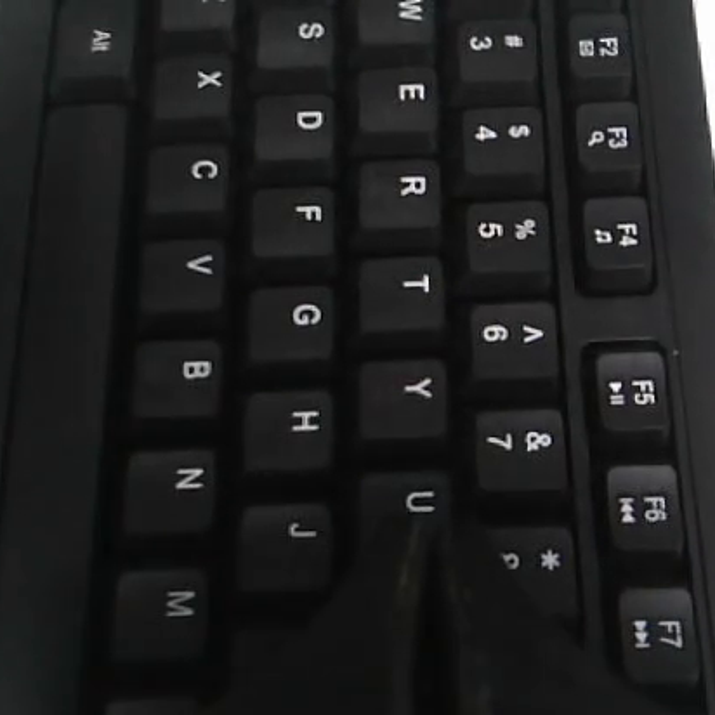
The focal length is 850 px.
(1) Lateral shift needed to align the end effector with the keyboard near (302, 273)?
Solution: left: 0.021 m
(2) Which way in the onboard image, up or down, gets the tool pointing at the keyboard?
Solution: up
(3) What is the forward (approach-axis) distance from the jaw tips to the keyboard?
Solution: about 0.047 m
